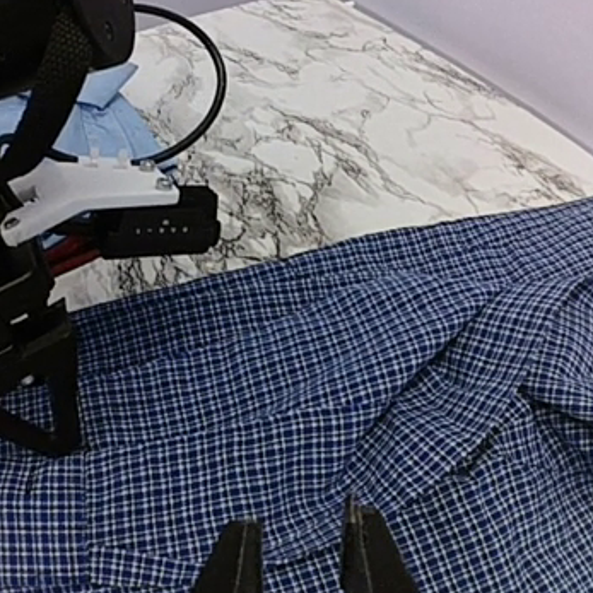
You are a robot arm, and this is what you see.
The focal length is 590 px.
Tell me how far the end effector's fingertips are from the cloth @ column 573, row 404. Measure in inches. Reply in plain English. The Euclidean distance from the gripper fingertips to the cloth @ column 573, row 404 is 7.9 inches.
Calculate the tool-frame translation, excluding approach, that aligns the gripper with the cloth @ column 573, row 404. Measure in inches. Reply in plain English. Aligning the claw with the cloth @ column 573, row 404 in the gripper frame takes 5.2 inches right and 3.3 inches down.
